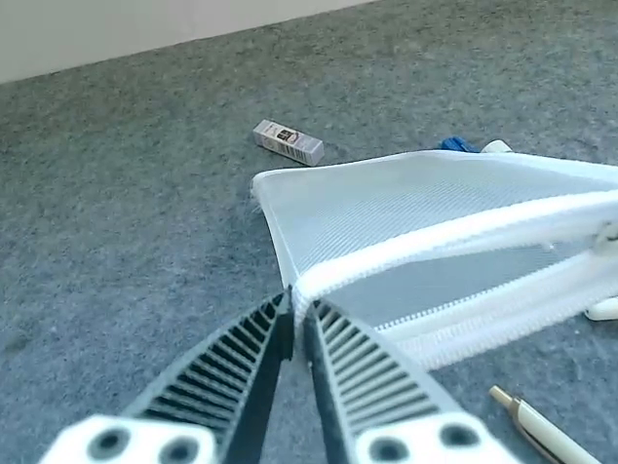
[request] Depth estimate for the surface at column 248, row 36, please. Give it in centimeters.
[reply] ~44.4cm
[request] In this photo, does the surface at column 349, row 54 lie less than 100cm from the point the shot was taken from? (Y/N)
[reply] Y
[request] I need to know if the surface at column 141, row 307 is closer than 10cm to the camera. (Y/N)
[reply] N
[request] Depth-wise, how much farther is the surface at column 189, row 114 than the surface at column 316, row 165? Give it in centimeters.
[reply] ~5.9cm
[request] Is the surface at column 232, row 328 at a shallower depth than the surface at column 194, row 119? (Y/N)
[reply] Y
